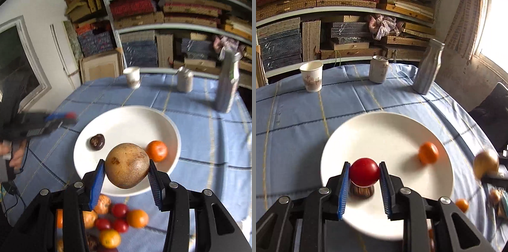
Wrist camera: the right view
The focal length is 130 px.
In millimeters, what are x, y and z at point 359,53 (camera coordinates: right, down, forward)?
(-199, -734, 1176)

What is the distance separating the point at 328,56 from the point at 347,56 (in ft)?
0.632

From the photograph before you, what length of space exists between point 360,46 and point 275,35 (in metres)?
0.815

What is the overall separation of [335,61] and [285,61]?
48.5 centimetres

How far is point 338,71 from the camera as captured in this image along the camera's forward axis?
0.467 meters

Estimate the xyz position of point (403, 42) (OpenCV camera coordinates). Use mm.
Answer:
(249, -858, 1170)

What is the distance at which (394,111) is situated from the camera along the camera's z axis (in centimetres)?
37.8

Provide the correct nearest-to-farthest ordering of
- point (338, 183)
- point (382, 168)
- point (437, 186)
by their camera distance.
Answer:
point (338, 183) → point (382, 168) → point (437, 186)

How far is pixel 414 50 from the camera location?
1344 mm

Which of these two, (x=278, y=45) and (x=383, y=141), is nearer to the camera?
(x=383, y=141)

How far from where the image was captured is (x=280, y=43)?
706mm

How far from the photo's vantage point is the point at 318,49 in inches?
38.35

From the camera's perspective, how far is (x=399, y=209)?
0.067m

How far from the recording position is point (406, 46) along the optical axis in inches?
50.05

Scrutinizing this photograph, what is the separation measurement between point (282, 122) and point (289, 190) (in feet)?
0.594

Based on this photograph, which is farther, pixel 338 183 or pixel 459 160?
pixel 459 160

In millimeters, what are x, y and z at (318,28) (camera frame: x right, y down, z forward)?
(-511, -872, 830)

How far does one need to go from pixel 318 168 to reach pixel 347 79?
340 millimetres

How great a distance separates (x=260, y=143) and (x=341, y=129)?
21.3cm

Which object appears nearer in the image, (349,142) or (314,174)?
(314,174)

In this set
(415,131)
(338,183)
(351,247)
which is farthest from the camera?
(415,131)

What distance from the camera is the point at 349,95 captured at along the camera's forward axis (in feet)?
1.266

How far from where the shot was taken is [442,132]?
0.364 metres
